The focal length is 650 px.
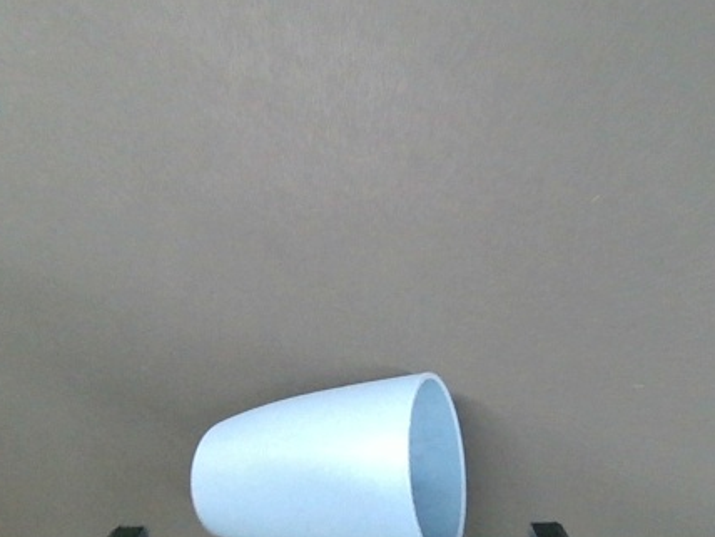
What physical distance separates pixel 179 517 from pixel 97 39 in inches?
10.30

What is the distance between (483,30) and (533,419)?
0.591 ft

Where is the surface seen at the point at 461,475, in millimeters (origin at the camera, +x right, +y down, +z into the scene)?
(46, 91, 276)

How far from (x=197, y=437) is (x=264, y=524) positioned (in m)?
0.096

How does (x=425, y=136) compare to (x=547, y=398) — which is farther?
(x=425, y=136)

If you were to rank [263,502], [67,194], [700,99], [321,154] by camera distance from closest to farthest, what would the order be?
[263,502]
[700,99]
[321,154]
[67,194]

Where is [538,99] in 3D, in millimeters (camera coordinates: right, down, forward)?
(82, -76, 298)

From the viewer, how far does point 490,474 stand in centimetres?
29.1

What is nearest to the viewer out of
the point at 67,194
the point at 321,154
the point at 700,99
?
the point at 700,99

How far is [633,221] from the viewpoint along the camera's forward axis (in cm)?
28.2

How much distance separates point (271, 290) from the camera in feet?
1.080

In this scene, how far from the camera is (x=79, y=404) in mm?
357

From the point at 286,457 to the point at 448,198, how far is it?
5.50 inches

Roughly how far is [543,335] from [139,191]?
223mm

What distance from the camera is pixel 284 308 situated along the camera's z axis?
0.326 metres

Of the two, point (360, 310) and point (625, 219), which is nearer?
point (625, 219)

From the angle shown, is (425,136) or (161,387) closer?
(425,136)

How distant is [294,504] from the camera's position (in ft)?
0.803

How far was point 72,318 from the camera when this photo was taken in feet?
1.187

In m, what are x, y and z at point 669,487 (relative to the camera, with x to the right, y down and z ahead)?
(0.136, 0.095, 0.269)

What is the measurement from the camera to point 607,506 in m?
0.276

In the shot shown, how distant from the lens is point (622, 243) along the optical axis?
0.927 ft

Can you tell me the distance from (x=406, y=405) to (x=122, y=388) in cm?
18.1
